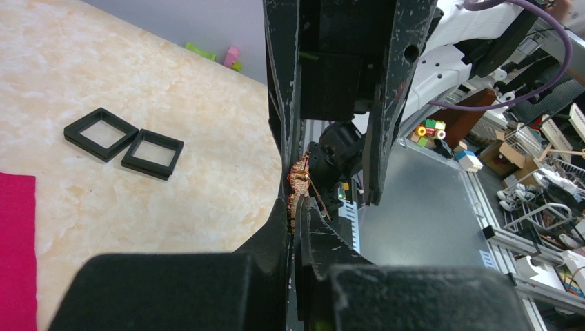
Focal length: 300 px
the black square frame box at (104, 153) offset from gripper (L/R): left by 27.7 centimetres
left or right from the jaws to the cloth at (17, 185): left
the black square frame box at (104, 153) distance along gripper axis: 20.5 centimetres
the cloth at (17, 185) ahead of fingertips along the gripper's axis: 13.1 centimetres
